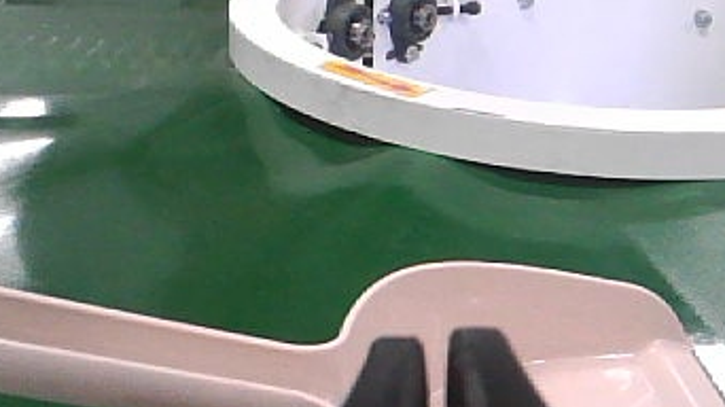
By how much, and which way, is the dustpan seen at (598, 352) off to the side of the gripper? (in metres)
I need to move sideways to line up with the dustpan seen at (598, 352), and the move is 0.07 m right.
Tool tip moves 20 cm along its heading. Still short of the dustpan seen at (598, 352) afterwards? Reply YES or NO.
YES.
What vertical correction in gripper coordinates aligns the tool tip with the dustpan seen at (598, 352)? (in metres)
The up/down offset of the dustpan seen at (598, 352) from the tool axis, in the gripper's own frame, is 0.18 m down.
